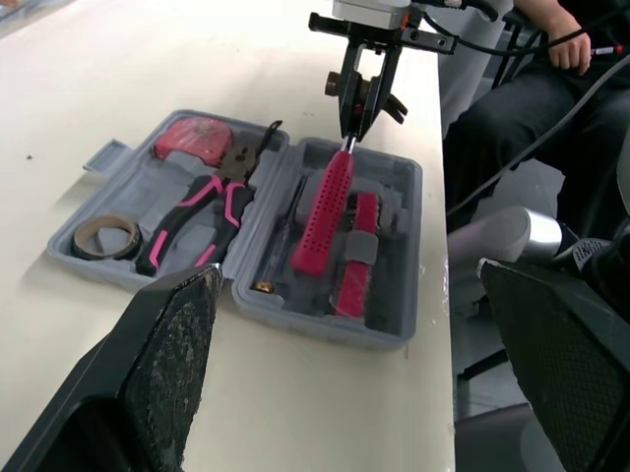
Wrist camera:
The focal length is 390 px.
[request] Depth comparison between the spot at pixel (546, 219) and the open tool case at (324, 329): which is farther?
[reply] spot at pixel (546, 219)
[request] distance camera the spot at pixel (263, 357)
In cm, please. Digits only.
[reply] 23.1
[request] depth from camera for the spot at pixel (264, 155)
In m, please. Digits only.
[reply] 0.336
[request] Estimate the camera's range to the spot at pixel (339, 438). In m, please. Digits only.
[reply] 0.209
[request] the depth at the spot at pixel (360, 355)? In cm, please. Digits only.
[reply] 23.9
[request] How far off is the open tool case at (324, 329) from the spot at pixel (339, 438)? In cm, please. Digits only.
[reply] 6.0
